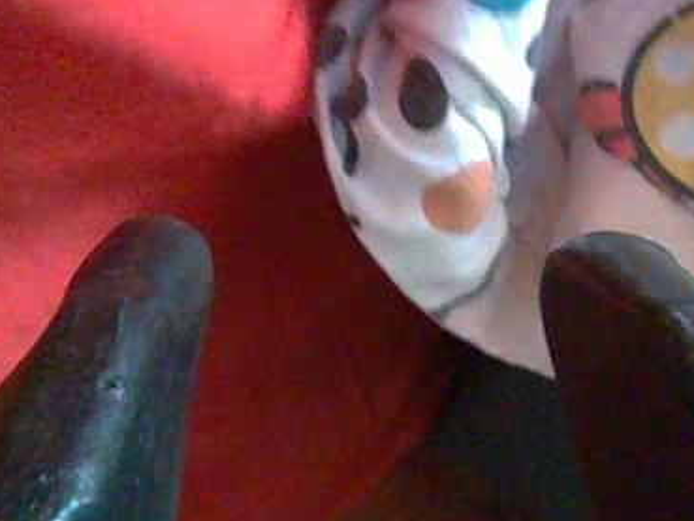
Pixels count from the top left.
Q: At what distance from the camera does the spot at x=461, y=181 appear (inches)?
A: 8.9 in
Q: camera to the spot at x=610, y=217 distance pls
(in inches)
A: 9.9 in
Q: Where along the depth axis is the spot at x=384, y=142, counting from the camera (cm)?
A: 22.5 cm
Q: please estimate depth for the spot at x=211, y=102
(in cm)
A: 21.2 cm
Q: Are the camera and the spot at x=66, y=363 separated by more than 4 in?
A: no
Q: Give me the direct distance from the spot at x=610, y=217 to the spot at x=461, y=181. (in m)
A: 0.060 m
